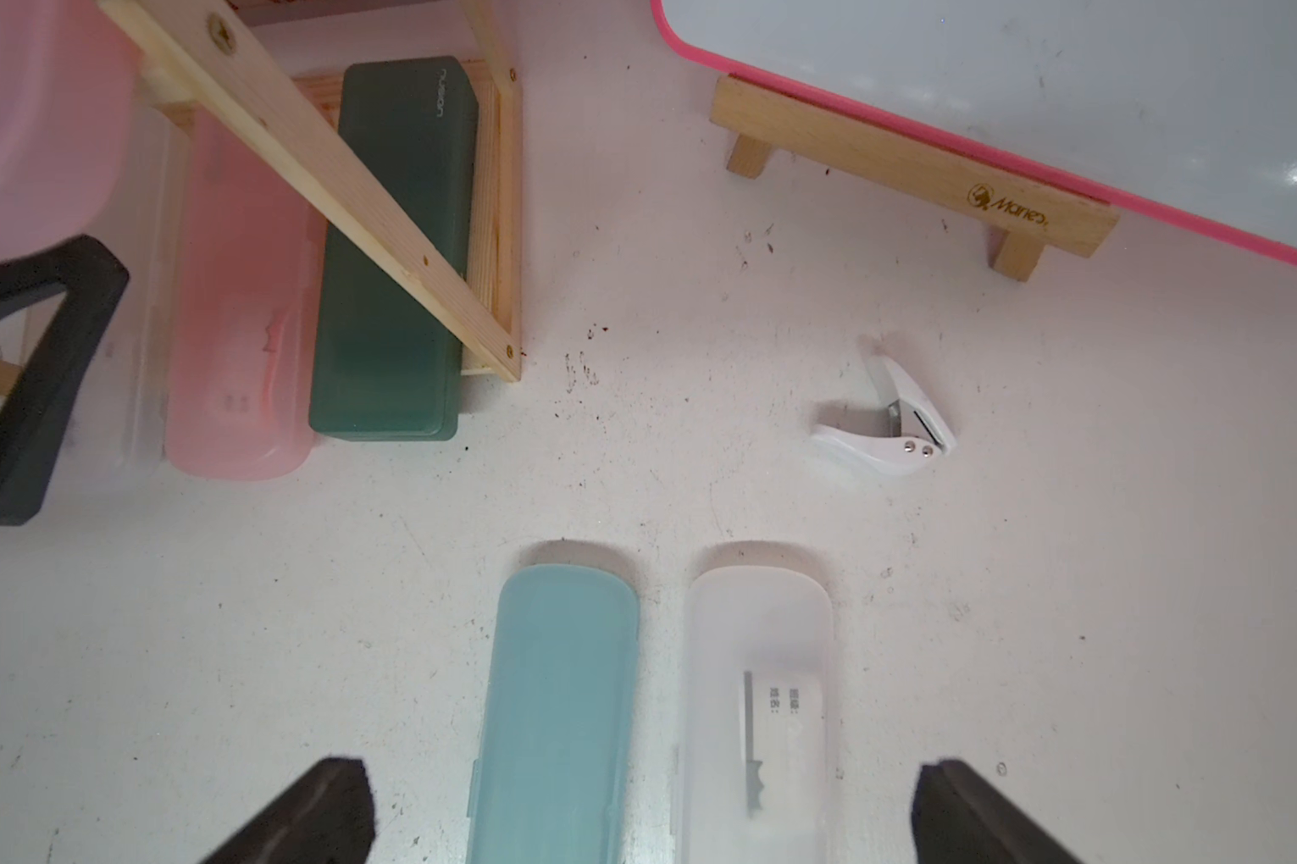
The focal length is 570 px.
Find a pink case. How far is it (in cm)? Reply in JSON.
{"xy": [241, 434], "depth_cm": 30.4}
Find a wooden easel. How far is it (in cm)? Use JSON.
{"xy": [1043, 214], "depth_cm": 26.2}
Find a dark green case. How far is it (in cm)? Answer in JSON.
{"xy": [387, 356], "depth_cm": 29.2}
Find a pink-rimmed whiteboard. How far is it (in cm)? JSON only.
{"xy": [1263, 102], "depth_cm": 22.4}
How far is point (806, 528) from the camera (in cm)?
30.7
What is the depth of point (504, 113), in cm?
34.2
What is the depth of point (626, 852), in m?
0.29
